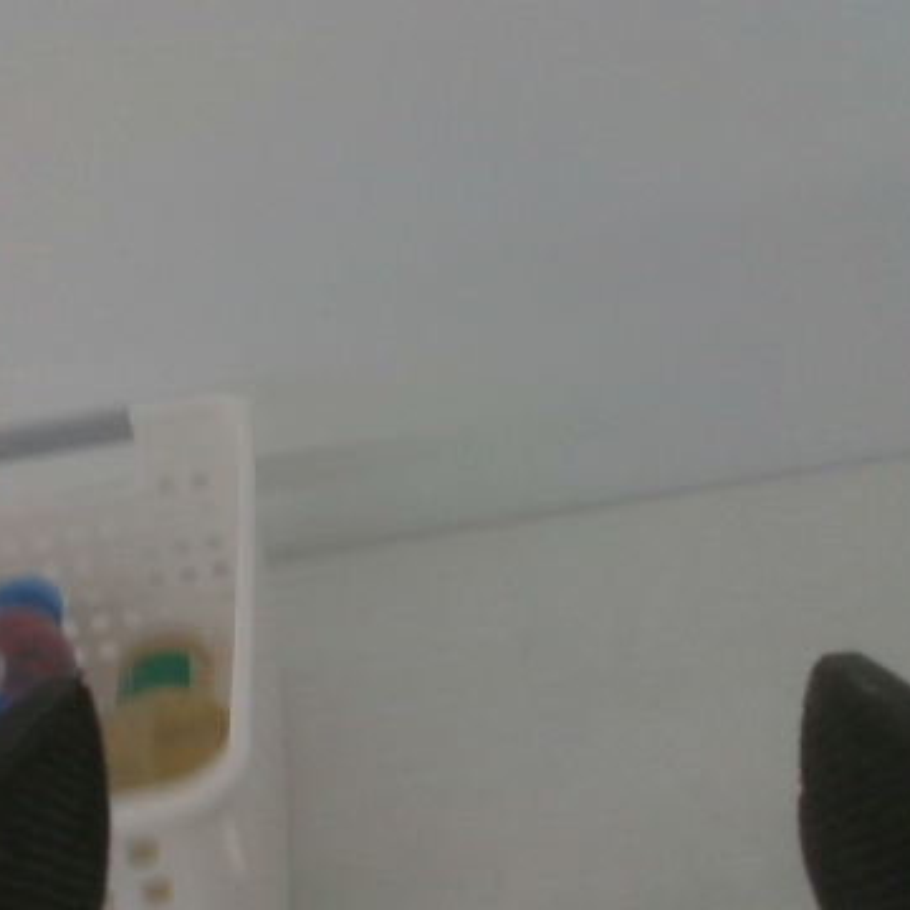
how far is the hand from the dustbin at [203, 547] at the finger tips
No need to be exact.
Measured from the fingertips, the dustbin at [203, 547] is 0.43 m away.
